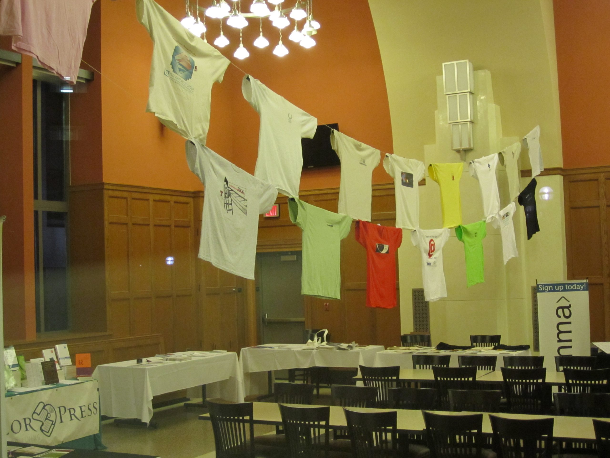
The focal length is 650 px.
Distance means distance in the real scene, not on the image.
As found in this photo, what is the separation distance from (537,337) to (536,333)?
6cm

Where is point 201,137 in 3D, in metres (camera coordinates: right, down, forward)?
(-0.75, -0.67, 4.73)

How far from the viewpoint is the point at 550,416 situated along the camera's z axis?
4.38 metres

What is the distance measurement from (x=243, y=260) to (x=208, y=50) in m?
1.61

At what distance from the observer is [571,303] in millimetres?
8039

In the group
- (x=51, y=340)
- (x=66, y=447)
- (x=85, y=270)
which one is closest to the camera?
(x=66, y=447)

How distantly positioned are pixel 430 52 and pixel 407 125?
4.01 feet

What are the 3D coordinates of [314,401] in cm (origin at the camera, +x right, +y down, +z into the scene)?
(14, 251, 953)

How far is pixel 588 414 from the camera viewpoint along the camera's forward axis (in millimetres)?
4938

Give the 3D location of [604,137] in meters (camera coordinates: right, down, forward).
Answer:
(4.54, -1.39, 9.89)

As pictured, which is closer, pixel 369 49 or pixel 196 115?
pixel 196 115

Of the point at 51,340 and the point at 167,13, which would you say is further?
the point at 51,340

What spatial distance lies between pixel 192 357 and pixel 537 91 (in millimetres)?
6399

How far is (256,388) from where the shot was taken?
9.35 meters

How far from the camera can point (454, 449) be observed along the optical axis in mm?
4203

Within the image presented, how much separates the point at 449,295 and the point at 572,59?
4.12 m

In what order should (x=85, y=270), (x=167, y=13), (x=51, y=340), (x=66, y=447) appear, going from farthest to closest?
(x=85, y=270) > (x=51, y=340) > (x=66, y=447) > (x=167, y=13)

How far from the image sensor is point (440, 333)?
10.1 m

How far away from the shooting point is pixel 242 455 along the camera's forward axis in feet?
15.5

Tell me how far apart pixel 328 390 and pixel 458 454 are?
622cm

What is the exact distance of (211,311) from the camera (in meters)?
11.4

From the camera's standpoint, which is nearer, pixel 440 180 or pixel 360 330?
pixel 440 180

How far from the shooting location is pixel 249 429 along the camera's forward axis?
498 centimetres
